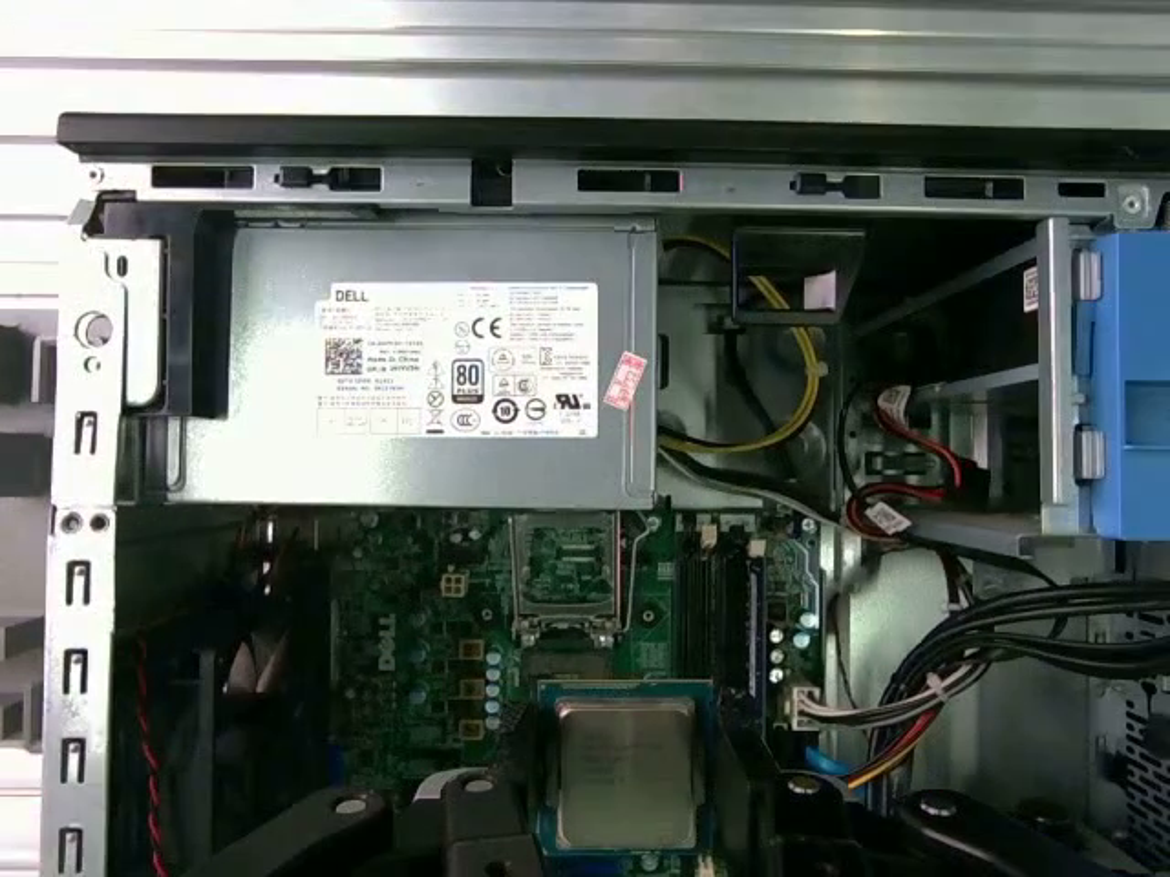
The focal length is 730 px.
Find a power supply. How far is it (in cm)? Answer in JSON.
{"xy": [423, 391], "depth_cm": 19.7}
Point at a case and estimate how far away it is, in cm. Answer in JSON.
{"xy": [551, 179], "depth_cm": 18.9}
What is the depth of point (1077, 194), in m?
0.19
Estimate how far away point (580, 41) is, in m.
0.18
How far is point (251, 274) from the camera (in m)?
0.20
